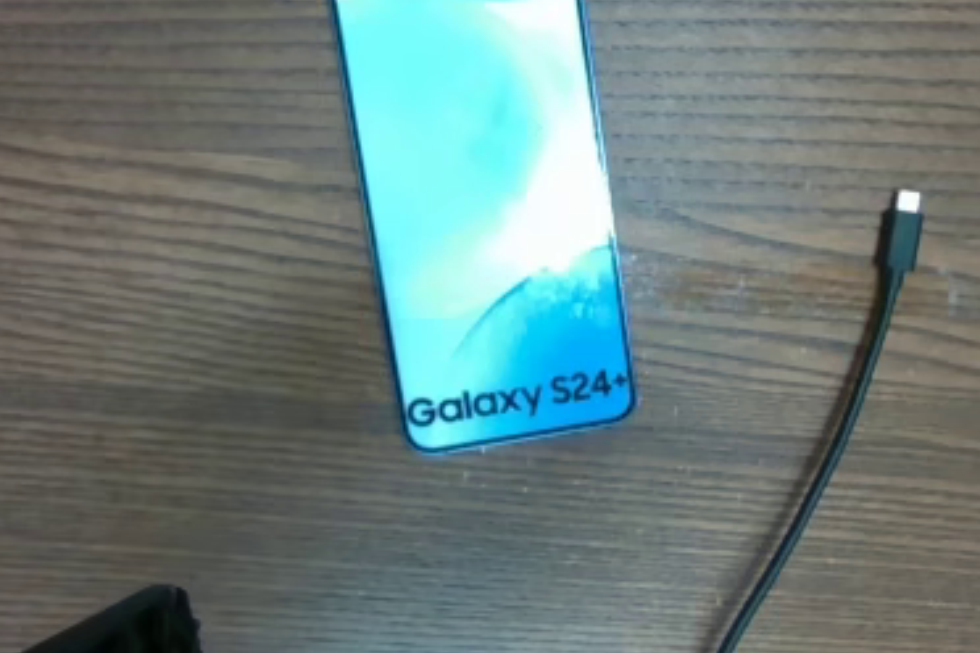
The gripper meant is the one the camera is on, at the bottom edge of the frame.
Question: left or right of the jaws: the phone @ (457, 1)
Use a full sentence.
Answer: With the gripper as reference, the phone sits to the left.

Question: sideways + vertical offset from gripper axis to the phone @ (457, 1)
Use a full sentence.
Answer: It's 0.047 m left and 0.048 m up in the gripper's frame.

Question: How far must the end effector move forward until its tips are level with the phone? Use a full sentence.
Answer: Only counting the approach direction, the phone is forward of the fingertip plane by 0.203 m.

